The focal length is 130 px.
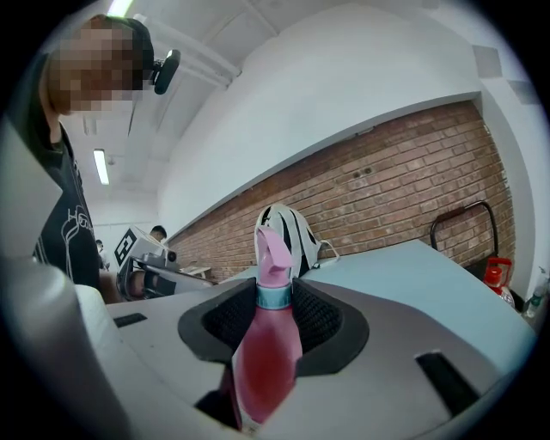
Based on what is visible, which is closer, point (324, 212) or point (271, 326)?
point (271, 326)

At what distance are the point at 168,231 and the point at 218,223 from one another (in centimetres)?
207.0

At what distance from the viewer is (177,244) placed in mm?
2483

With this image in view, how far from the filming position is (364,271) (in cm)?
46.8

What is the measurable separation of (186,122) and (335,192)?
8.413ft

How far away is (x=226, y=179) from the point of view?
1.121m

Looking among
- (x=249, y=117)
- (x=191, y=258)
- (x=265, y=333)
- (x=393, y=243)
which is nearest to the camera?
(x=265, y=333)

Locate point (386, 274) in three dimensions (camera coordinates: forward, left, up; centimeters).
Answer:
(37.8, -41.6, -21.5)

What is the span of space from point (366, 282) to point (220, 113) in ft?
6.254

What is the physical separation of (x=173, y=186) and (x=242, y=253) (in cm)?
208.5

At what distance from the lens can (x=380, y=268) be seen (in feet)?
1.438

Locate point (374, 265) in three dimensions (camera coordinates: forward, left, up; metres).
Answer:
(0.488, -0.448, -0.216)

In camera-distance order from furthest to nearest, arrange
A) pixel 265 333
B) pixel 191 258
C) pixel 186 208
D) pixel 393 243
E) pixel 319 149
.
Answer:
pixel 191 258, pixel 186 208, pixel 319 149, pixel 393 243, pixel 265 333

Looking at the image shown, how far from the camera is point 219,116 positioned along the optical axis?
1.189m

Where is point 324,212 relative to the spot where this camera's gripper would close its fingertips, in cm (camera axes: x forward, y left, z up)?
(69.8, -32.1, 8.5)

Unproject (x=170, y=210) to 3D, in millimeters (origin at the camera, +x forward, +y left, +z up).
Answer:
(2221, 2136, 136)

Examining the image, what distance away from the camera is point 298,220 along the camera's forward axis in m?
0.690

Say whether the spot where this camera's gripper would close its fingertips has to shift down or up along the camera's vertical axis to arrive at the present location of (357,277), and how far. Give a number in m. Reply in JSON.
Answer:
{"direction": "down", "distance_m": 0.190}

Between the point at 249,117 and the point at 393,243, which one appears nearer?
the point at 393,243

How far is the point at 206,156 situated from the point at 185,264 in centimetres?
221.2

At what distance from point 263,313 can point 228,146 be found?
1330 millimetres

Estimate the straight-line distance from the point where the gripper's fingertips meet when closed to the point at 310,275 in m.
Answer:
0.586

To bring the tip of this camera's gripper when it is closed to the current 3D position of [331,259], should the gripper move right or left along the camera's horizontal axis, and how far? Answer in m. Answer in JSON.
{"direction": "right", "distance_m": 0.336}

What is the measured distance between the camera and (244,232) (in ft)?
3.985

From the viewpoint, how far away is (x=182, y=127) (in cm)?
172.7

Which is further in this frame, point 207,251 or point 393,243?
point 207,251

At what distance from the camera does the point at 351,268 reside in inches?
21.40
